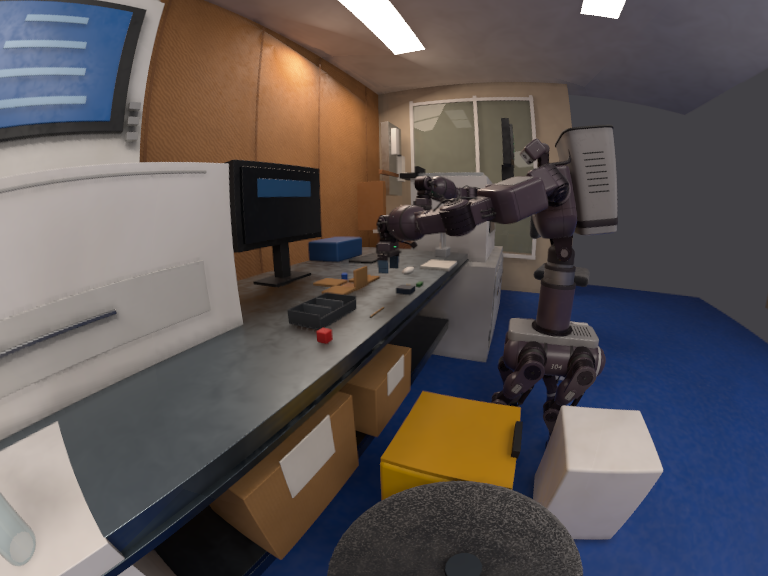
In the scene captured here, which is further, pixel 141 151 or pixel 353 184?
pixel 353 184

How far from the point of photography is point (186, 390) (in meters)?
0.482

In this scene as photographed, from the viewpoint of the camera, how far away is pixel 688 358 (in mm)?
1630

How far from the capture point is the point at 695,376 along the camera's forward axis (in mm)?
1372

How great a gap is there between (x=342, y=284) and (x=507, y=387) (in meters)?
0.824

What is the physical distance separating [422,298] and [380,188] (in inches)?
100.61

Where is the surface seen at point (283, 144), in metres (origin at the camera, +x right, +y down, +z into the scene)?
(-0.950, -1.357, 2.478)

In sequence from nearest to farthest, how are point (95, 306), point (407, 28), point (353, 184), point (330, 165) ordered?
point (95, 306), point (407, 28), point (330, 165), point (353, 184)

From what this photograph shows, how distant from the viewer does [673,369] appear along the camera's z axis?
1.551 meters

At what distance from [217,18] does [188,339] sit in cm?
257.3

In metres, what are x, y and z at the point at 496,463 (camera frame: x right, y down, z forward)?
(0.268, 0.418, 0.588)

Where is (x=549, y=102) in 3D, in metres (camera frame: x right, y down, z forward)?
(2.238, -2.509, 3.037)

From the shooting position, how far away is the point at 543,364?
103.9 cm

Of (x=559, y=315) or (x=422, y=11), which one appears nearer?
(x=559, y=315)

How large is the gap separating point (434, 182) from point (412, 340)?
95.5cm

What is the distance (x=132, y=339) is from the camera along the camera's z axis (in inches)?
19.75

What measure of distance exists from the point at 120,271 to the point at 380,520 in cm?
73.5

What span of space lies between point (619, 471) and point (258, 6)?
352.3 centimetres

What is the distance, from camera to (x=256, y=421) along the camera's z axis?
42.2 centimetres

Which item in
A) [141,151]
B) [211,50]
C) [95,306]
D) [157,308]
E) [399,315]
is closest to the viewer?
[95,306]

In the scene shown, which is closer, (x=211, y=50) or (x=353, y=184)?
(x=211, y=50)

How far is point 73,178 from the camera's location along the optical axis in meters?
0.329

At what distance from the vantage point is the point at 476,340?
208.5 centimetres
